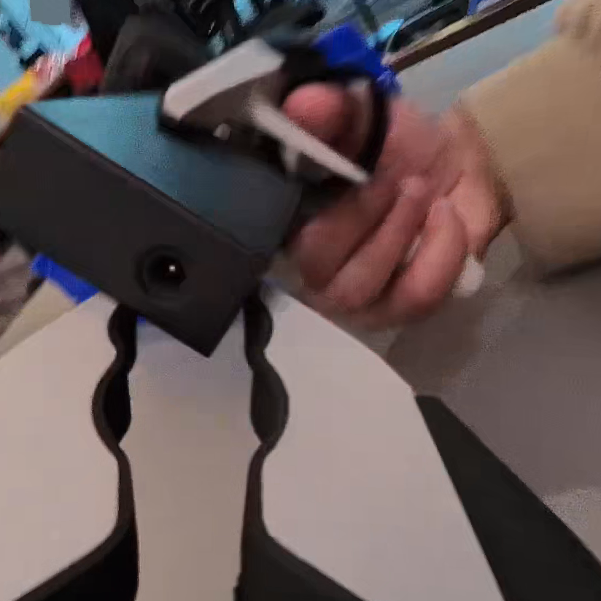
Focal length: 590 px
From where the picture was taken, the grey table near (559, 472) is about 24.7 centimetres away.
The black switch near (135, 200) appears at a camera distance of 10.4 centimetres.
Looking through the camera, the point at (344, 220) is about 22.9 centimetres away.
